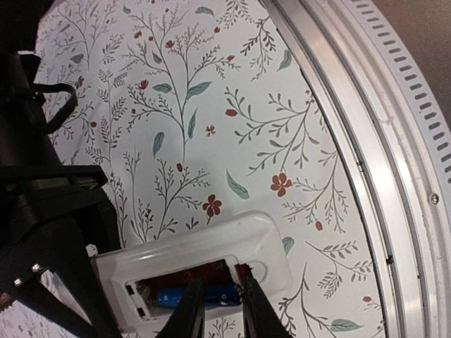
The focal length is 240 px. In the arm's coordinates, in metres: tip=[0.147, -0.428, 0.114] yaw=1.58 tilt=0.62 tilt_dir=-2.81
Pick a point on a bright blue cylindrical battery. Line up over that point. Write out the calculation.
Bright blue cylindrical battery: at (170, 298)
Where the gripper would land: (227, 285)
Error right in the picture ≈ -0.027 m
Error up in the picture ≈ -0.010 m
Picture right, in the arm's axes = (cos(yaw), sin(yaw)) = (cos(1.58), sin(1.58)) = (-0.009, 1.000)
Picture up, in the arm's axes = (-sin(yaw), cos(yaw)) = (-1.000, -0.009)
Move = error right * picture right + error up * picture up = -0.027 * (-0.009, 1.000) + (-0.010) * (-1.000, -0.009) = (0.010, -0.027) m
Target = tip + move = (0.147, -0.428) + (0.010, -0.027) = (0.157, -0.455) m
Distance to move = sqrt(0.010^2 + (-0.027)^2) = 0.029 m
Lined up to begin with (within 0.02 m)? 0.029 >= 0.02, so no
